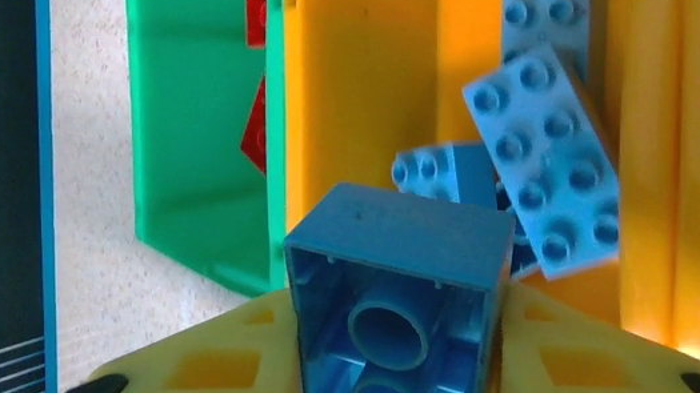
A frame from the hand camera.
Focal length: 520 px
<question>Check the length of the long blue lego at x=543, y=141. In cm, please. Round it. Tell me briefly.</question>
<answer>It's about 6 centimeters long.</answer>
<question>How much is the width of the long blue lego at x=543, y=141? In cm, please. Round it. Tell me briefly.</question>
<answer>Around 3 centimeters across.</answer>
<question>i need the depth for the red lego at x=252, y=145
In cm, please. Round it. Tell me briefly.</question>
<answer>About 28 centimeters from the camera.</answer>
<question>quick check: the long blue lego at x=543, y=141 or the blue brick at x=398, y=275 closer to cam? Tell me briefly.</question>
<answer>The blue brick, it seems.</answer>
